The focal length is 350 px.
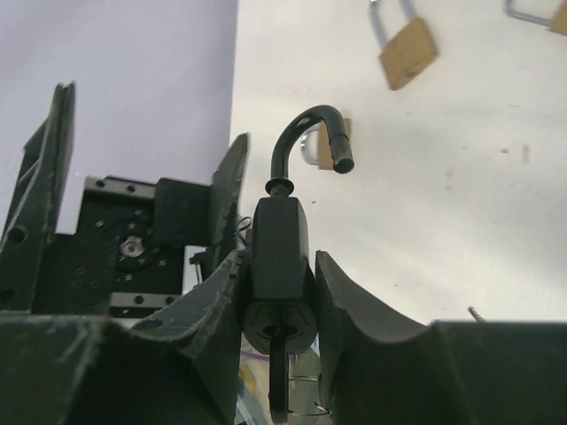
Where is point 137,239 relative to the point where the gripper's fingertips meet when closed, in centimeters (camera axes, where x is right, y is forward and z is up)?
(-10.1, 9.1, 0.0)

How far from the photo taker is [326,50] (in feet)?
1.560

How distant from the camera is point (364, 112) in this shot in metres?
0.423

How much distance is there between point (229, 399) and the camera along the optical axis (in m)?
0.082

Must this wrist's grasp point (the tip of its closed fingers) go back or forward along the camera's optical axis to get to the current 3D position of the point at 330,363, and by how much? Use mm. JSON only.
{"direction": "back", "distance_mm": 71}

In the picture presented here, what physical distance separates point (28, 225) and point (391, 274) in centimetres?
35.1

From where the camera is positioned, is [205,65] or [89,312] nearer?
[89,312]

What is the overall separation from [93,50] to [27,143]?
0.581 m

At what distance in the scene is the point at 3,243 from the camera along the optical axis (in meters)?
0.177

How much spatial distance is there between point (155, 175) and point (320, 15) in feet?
1.692

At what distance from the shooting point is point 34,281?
18.5cm

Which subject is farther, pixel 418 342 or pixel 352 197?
pixel 352 197

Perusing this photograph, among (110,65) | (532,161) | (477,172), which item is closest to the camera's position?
(532,161)

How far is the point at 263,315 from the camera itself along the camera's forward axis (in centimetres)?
11.8

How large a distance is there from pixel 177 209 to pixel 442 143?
0.843 feet

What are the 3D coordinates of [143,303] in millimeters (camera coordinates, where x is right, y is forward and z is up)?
(-95, 229, -59)

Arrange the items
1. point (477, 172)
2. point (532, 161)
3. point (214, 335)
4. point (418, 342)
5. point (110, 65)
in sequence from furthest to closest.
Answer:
point (110, 65)
point (477, 172)
point (532, 161)
point (214, 335)
point (418, 342)

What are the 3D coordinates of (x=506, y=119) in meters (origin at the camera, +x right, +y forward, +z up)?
(0.186, 0.286, 0.080)

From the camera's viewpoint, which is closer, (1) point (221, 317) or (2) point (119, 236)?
(1) point (221, 317)

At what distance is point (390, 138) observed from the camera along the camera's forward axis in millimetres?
393

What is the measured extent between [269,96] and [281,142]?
482mm

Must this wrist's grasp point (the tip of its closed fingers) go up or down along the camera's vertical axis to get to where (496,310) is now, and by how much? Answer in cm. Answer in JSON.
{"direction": "down", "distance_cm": 6.7}

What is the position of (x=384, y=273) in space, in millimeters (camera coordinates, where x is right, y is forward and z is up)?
(120, 415, -70)

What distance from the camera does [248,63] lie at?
0.679 m

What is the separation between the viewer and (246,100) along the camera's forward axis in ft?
2.293

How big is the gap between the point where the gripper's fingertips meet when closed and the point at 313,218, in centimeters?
38.5

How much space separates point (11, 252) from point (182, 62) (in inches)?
27.01
